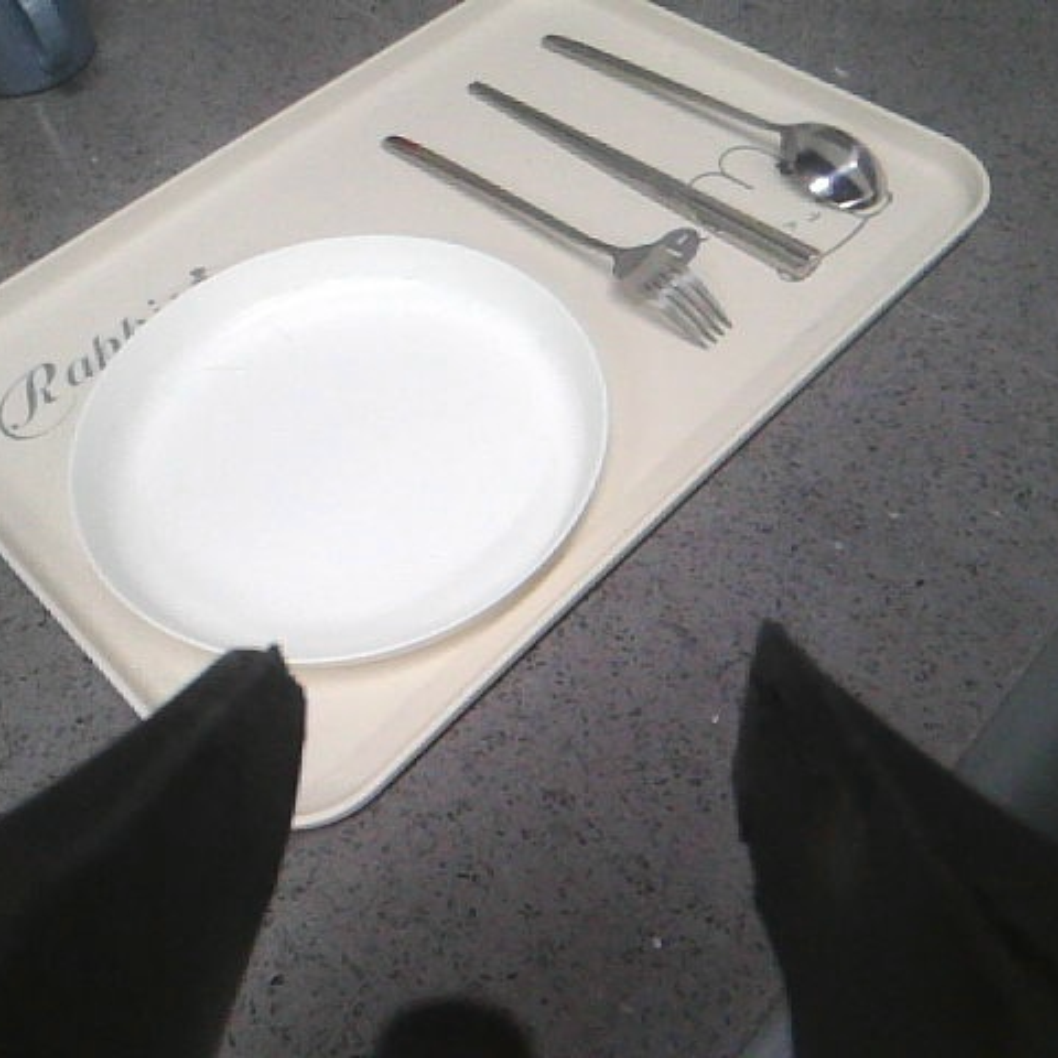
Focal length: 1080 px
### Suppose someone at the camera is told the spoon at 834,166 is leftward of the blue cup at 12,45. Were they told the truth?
no

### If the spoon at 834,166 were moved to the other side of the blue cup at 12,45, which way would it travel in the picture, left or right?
left

